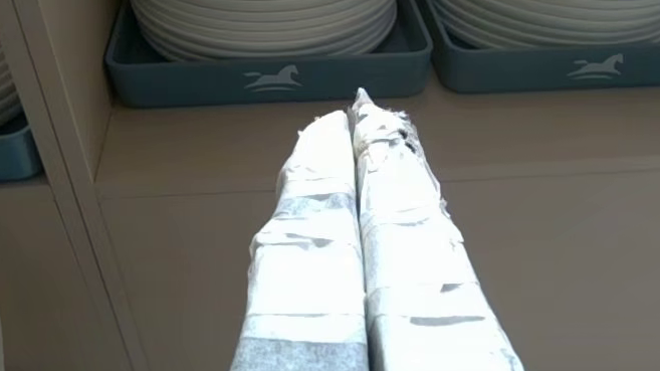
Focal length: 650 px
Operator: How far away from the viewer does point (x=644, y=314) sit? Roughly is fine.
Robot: Approx. 62 centimeters.
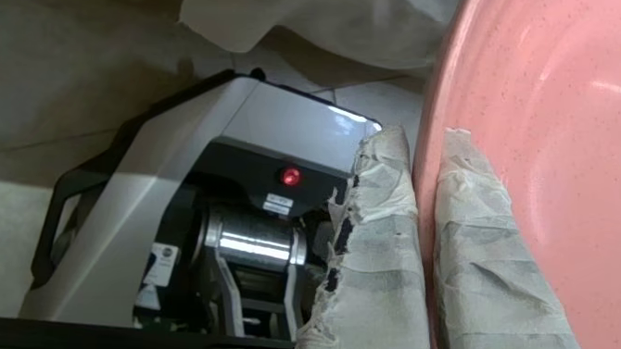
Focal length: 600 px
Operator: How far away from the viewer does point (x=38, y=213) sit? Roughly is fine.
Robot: Approx. 97 centimeters.
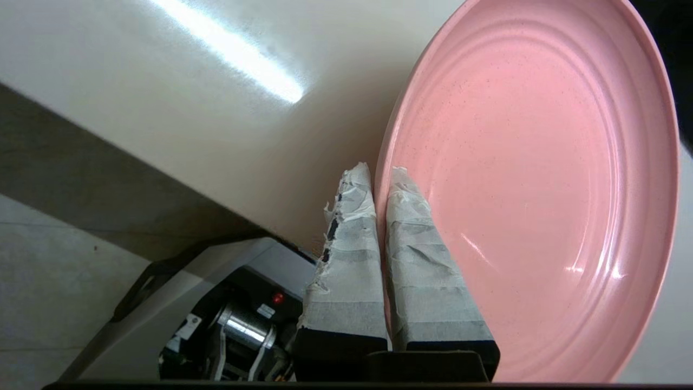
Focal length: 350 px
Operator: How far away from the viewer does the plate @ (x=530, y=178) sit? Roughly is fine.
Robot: Approx. 18 centimeters.
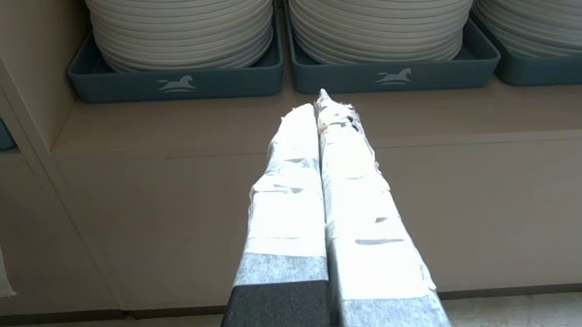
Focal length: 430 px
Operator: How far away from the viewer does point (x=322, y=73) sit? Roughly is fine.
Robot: Approx. 50 centimeters.
